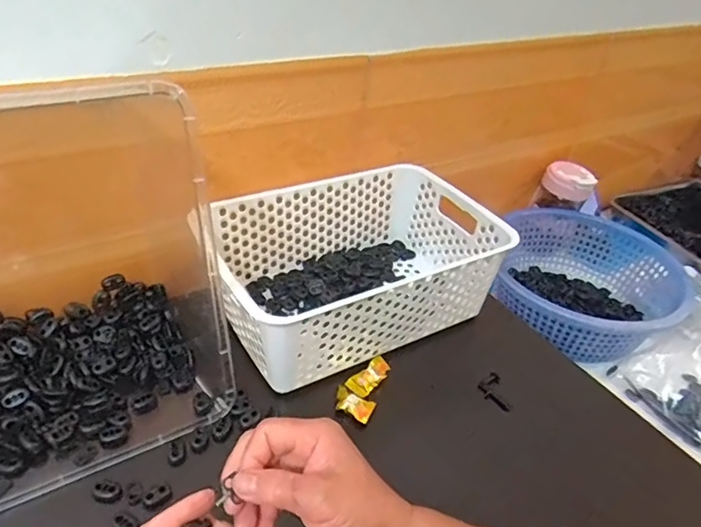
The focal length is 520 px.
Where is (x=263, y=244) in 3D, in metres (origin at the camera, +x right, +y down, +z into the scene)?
(-0.103, -0.022, 0.621)

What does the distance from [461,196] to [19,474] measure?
19.97 inches

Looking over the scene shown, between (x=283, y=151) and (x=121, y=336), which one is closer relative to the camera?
(x=121, y=336)

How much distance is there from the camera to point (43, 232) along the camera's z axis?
487mm

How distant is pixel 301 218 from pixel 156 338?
0.710ft

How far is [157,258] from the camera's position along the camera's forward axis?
0.53 metres

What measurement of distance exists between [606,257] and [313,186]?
0.50 metres

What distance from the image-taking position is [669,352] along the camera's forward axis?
72.7cm

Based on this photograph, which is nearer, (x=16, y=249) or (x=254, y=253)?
(x=16, y=249)

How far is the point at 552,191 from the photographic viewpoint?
0.84 m

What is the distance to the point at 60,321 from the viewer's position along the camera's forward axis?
1.620 feet

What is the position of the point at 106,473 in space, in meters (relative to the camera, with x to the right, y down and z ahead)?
(-0.198, 0.171, 0.423)

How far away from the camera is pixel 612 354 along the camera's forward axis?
67.2 centimetres

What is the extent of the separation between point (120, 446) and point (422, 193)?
447 mm

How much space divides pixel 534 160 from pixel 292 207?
1.623 ft

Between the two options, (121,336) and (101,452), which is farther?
(121,336)

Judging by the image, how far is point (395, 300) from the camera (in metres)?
0.49

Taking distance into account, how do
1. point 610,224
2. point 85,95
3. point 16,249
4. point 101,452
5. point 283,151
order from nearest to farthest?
point 85,95, point 101,452, point 16,249, point 283,151, point 610,224

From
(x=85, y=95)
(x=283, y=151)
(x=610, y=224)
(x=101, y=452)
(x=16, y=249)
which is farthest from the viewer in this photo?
(x=610, y=224)

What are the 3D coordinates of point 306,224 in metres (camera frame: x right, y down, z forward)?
(-0.054, -0.048, 0.638)

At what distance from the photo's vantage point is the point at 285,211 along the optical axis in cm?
61.4

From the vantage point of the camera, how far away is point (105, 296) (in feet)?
1.71

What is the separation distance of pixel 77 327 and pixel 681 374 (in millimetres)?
744
